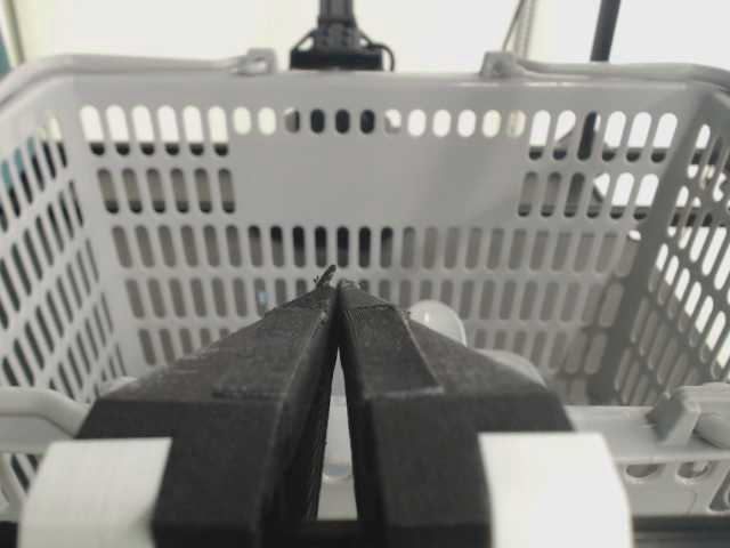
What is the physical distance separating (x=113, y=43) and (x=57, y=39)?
0.252 feet

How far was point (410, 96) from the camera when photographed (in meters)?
0.385

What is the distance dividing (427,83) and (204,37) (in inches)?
27.17

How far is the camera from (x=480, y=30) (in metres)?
0.987

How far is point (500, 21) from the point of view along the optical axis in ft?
3.215

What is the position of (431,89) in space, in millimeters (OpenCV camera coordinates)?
(42, -95, 383)

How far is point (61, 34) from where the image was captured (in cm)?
99.3

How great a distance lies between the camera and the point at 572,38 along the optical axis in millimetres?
1009

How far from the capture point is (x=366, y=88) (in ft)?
1.254

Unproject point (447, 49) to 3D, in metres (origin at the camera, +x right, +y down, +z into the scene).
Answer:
(0.133, -0.303, 1.001)

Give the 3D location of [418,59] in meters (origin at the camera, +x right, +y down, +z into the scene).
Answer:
(0.092, -0.291, 1.009)

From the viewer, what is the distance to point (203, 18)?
976mm

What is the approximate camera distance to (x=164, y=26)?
0.984 m

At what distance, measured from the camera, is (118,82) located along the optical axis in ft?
1.257
